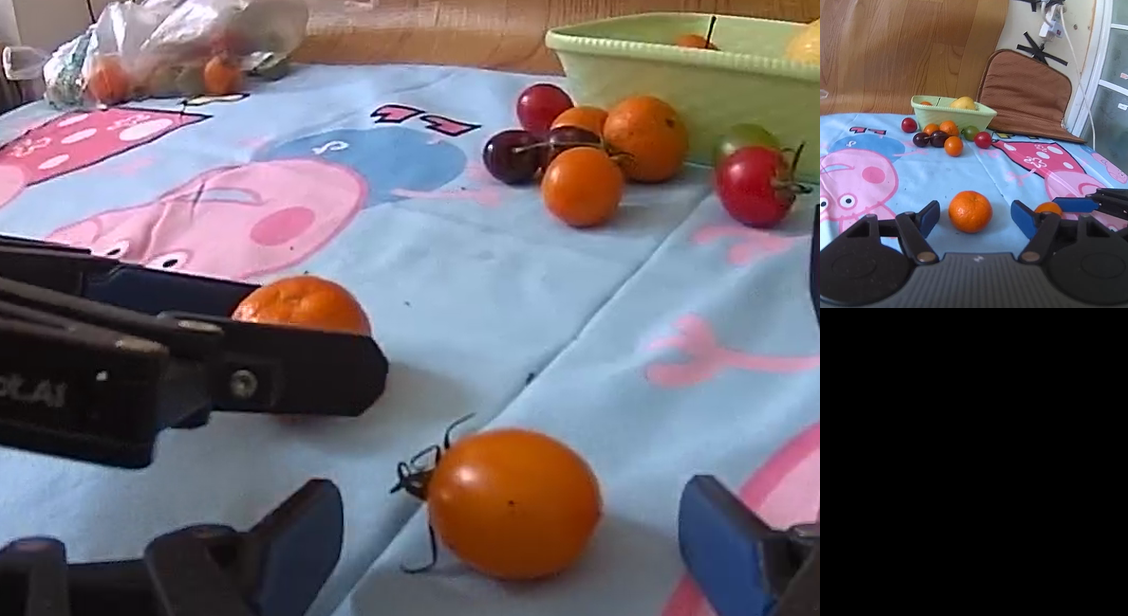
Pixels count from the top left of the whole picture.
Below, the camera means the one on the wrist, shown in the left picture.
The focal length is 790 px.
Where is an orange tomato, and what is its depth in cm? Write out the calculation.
Location: (517, 503)
Edges: (437, 465), (590, 542)
Apparent size = √((590 - 437)² + (542 - 465)²) = 171 px
Physical size ≈ 3.1 cm
Depth = focal length × physical size / apparent size = 790 × 3.1 / 171 = 14.3 cm
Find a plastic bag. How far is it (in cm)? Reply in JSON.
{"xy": [189, 37], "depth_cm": 55.5}
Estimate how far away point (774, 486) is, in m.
0.165
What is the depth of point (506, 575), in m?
0.142
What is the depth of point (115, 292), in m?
0.198
